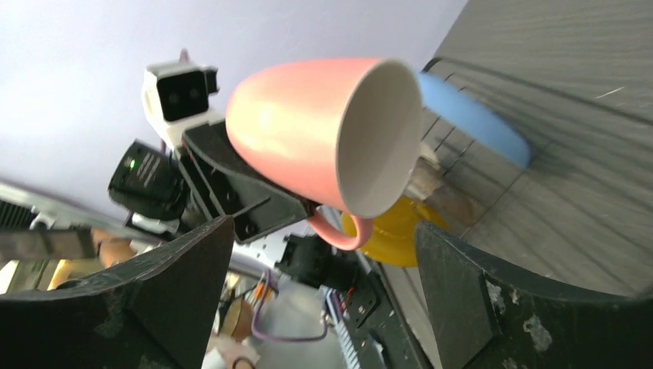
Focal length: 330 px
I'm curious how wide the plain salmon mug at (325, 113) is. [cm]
9.9cm

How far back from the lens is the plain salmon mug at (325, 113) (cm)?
14.5cm

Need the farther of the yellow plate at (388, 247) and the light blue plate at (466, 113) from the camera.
the yellow plate

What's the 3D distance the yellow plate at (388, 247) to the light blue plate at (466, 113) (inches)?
7.1in

